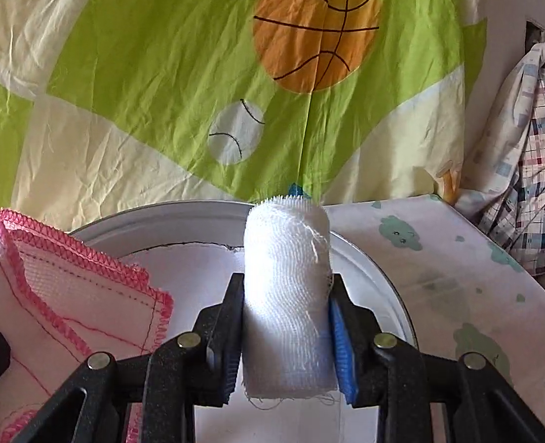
Measured from the camera, the gauze roll seen at 287,289 is 0.100 m away.
Measured from the camera, point 404,125 is 0.320 m away.
Measured from the camera, point 278,203 is 0.121 m away.
Measured from the camera, point 348,356 is 0.077 m away.
Measured from the camera, point 213,437 is 0.141 m away.
Measured from the camera, point 213,41 is 0.252 m away.
